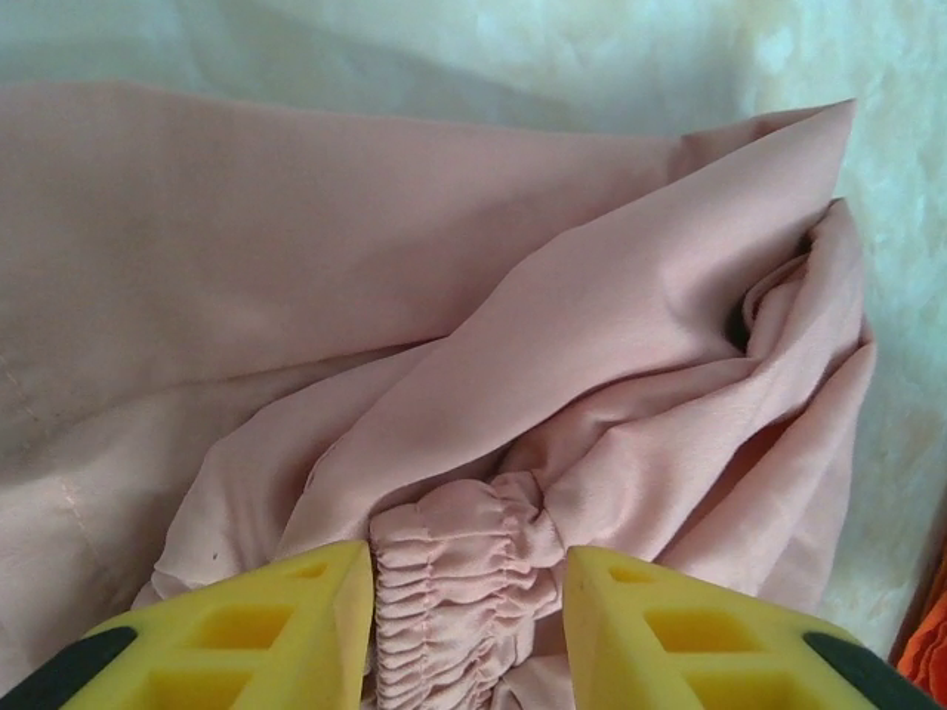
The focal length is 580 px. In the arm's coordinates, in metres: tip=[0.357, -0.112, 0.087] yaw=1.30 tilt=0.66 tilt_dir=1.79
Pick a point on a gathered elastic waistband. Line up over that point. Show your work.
Gathered elastic waistband: at (452, 568)
Going straight down, the gripper lands at: (381, 506)
Error right in the picture ≈ 0.011 m
Error up in the picture ≈ -0.014 m
Picture right, in the arm's axes = (cos(yaw), sin(yaw)) = (cos(1.30), sin(1.30)) = (0.267, 0.964)
Picture up, in the arm's axes = (-sin(yaw), cos(yaw)) = (-0.964, 0.267)
Move = error right × picture right + error up × picture up = 0.011 × (0.267, 0.964) + (-0.014) × (-0.964, 0.267) = (0.016, 0.007) m
New position = tip + move = (0.357, -0.112) + (0.016, 0.007) = (0.373, -0.105) m
Distance to move = √(0.016² + 0.007²) = 0.017 m
Already lined up (within 0.02 m)? 0.017 < 0.02, so yes
